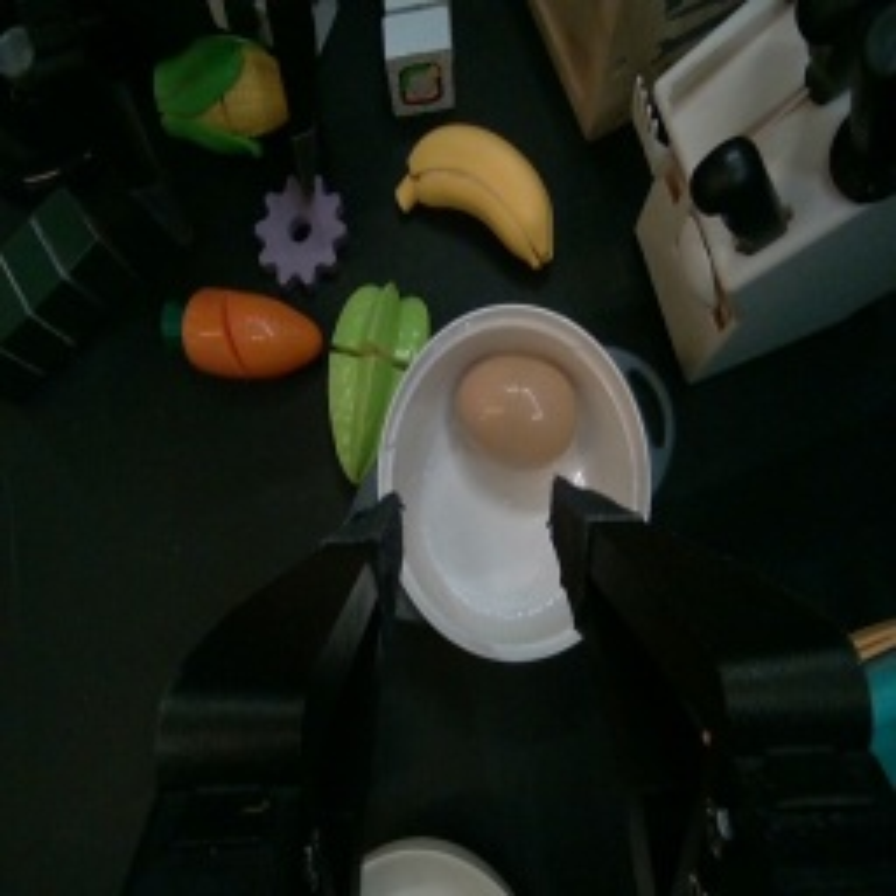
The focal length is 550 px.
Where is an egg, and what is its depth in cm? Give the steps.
Pixel: (519, 411)
Opposite edges: (456, 411), (575, 411)
Size in pixels = 575 - 456 = 119 px
Physical size ≈ 5.5 cm
Depth = focal length * physical size / size in pixels = 550 * 5.5 / 119 = 25.4 cm
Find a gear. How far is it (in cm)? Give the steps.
Pixel: (299, 236)
Opposite edges: (257, 231), (344, 231)
Size in pixels = 344 - 257 = 87 px
Physical size ≈ 4.8 cm
Depth = focal length * physical size / size in pixels = 550 * 4.8 / 87 = 30.3 cm
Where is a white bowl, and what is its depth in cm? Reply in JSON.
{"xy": [481, 561], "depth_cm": 26.8}
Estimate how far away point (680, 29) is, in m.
0.261
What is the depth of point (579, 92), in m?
0.290
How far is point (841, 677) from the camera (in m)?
0.071
